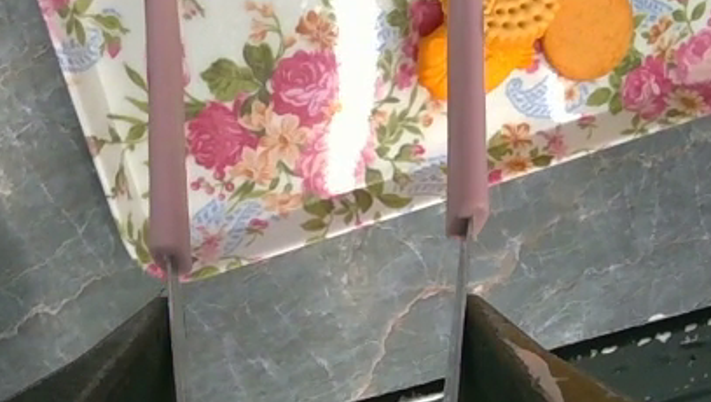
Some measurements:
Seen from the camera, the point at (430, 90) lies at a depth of 29.6 cm.
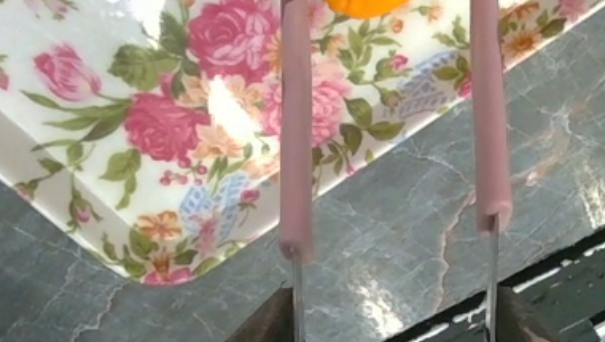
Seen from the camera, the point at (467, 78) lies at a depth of 23.4 cm.
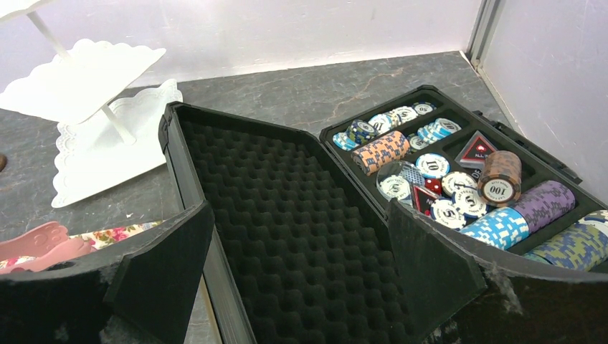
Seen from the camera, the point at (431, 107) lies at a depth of 47.8 cm.
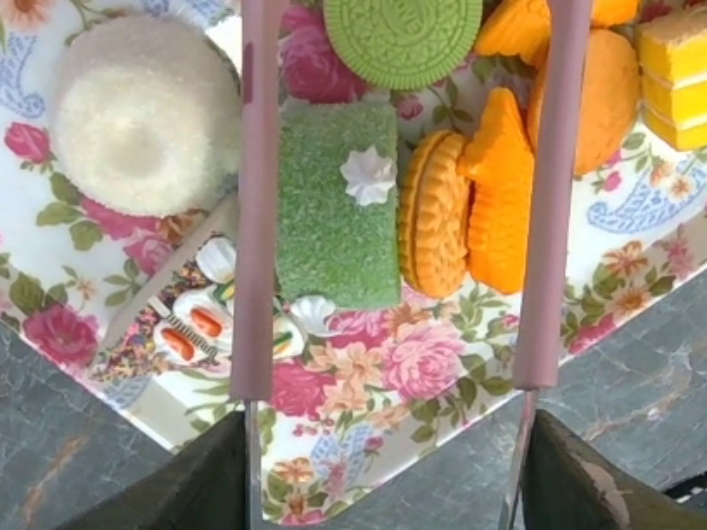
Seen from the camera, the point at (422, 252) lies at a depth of 20.5 cm.
